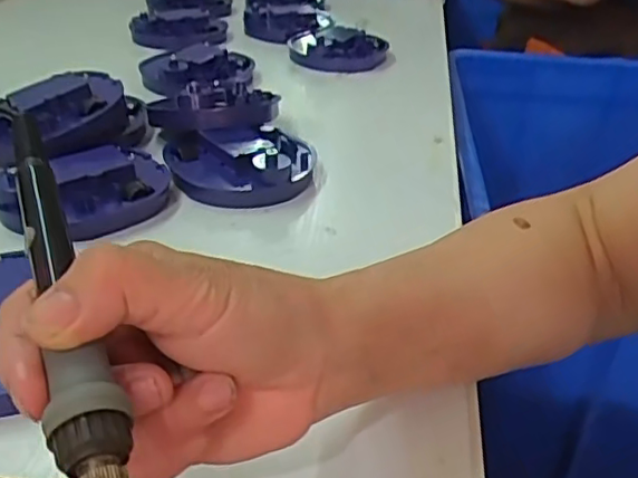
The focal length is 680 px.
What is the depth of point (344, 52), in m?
0.75
